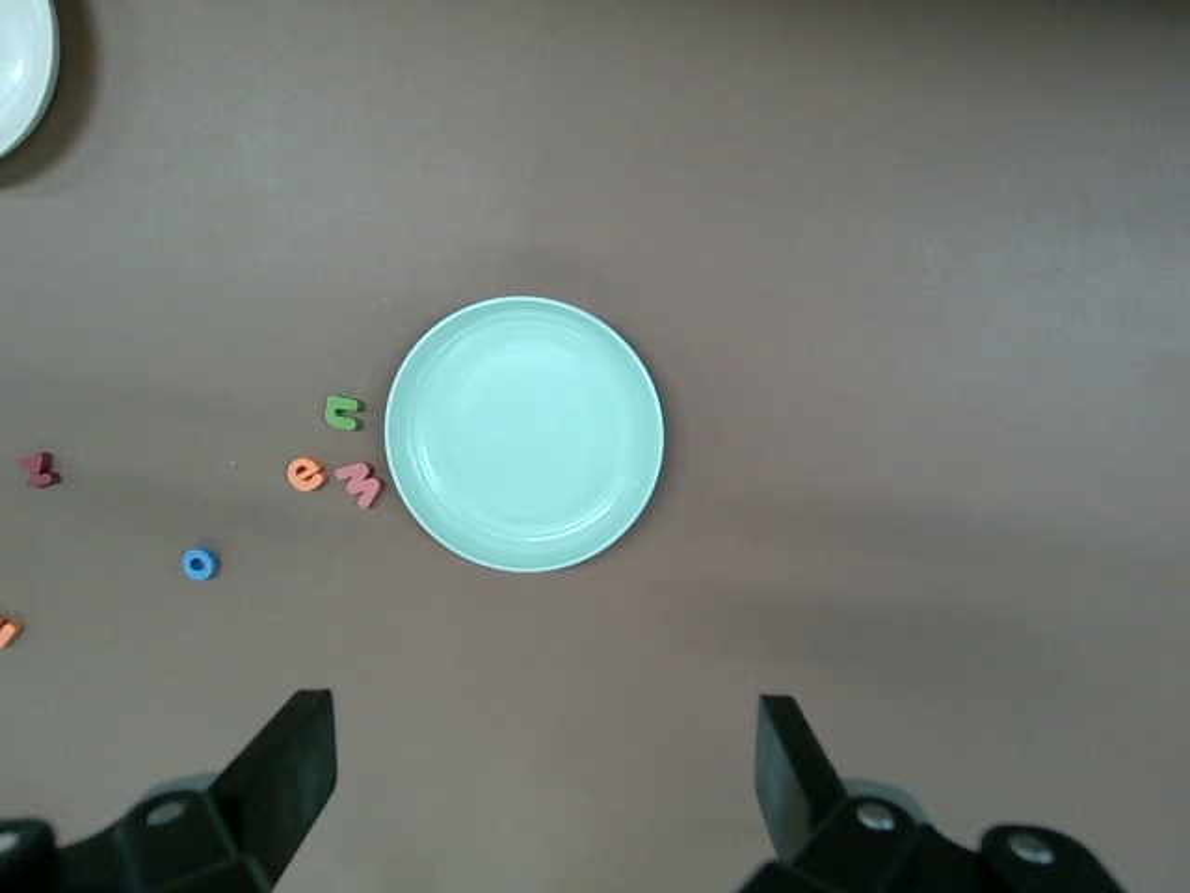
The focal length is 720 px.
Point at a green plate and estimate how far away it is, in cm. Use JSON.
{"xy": [523, 419], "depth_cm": 52.8}
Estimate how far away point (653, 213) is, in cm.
50.4
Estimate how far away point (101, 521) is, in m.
0.568
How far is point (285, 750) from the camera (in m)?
0.126
